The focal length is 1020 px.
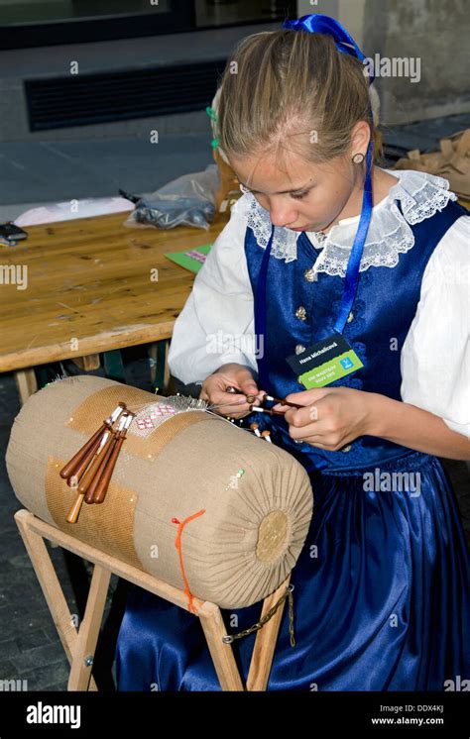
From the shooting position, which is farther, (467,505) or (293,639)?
(467,505)

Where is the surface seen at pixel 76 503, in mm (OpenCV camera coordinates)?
(-272, 231, 1759)

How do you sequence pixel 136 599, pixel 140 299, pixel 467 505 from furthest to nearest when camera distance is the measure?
pixel 467 505
pixel 140 299
pixel 136 599

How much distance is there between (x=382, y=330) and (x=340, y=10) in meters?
5.76

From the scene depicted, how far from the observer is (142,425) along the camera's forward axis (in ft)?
5.82

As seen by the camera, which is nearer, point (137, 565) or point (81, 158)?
point (137, 565)

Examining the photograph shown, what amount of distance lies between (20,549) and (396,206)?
6.41 ft

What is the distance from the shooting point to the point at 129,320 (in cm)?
262

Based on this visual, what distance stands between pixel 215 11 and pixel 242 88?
28.2 feet

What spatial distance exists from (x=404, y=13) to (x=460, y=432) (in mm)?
6105

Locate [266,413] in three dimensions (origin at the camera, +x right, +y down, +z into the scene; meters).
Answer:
(0.06, 0.09, 2.04)

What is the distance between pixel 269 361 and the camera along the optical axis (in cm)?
206

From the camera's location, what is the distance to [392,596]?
1.89 meters

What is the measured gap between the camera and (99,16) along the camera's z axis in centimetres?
855

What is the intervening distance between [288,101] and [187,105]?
21.6 feet

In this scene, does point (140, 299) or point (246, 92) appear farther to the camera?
point (140, 299)

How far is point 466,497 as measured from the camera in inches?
139

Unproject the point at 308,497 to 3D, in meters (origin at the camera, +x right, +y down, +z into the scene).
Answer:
(0.13, 0.22, 1.73)

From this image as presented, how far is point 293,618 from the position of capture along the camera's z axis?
188cm

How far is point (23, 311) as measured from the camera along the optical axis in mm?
2684

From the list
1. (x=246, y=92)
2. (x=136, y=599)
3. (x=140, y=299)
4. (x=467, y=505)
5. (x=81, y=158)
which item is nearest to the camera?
(x=246, y=92)

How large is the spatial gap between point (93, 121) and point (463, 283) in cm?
642

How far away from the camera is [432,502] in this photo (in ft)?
6.54
